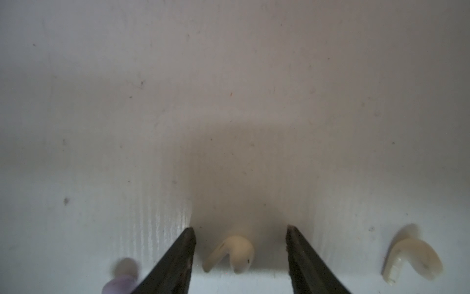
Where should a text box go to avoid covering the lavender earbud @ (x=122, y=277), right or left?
right
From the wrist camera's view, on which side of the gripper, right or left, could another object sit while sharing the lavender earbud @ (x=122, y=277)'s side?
left
